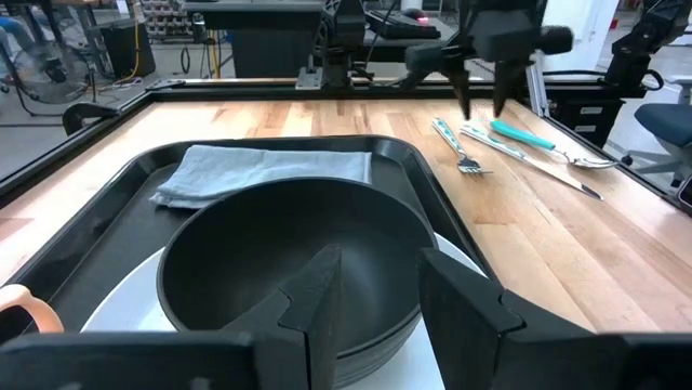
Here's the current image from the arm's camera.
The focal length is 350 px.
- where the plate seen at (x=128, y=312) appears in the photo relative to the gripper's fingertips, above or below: Below
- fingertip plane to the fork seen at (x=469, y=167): 34.5 centimeters
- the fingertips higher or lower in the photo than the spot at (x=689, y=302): Higher
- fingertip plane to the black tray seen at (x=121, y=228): 22.2 centimeters
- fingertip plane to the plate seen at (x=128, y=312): 8.9 centimeters
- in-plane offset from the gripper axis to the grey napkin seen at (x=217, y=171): Left by 16.5 centimeters, down by 5.6 centimeters
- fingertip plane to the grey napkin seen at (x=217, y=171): 30.0 centimeters
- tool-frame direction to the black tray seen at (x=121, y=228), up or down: Down
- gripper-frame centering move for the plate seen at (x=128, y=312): Left by 15.4 centimeters, down by 9.1 centimeters
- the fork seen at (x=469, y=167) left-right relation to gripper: Right
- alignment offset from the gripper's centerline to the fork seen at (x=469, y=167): Right by 14.6 centimeters, down by 6.2 centimeters
